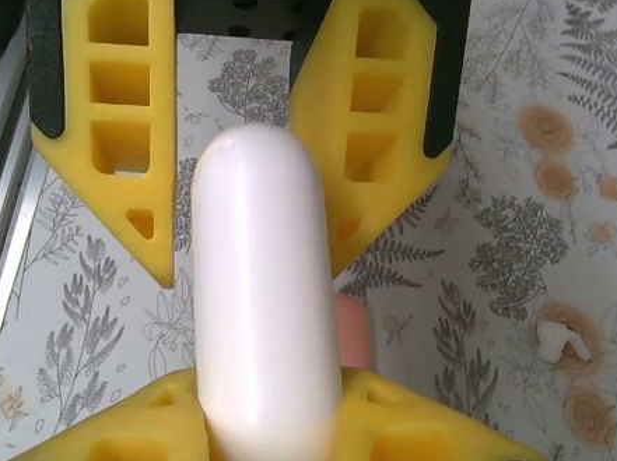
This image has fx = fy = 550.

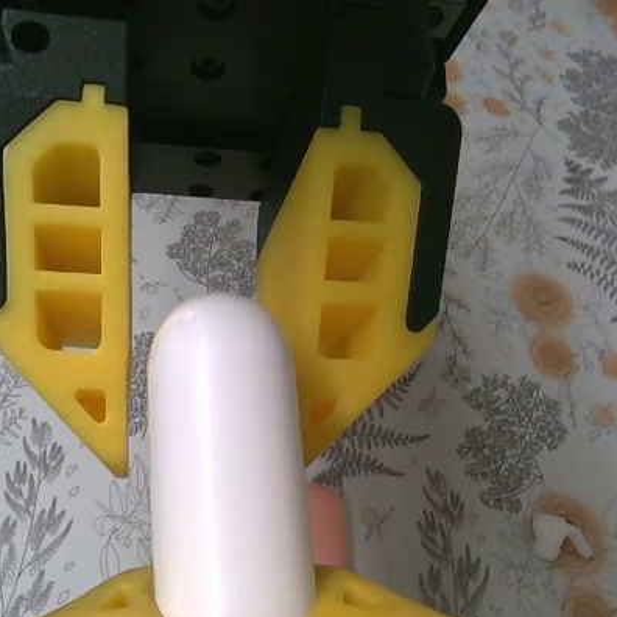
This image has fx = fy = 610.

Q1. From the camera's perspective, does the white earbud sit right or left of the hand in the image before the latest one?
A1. Right.

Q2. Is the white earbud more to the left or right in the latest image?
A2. Right.

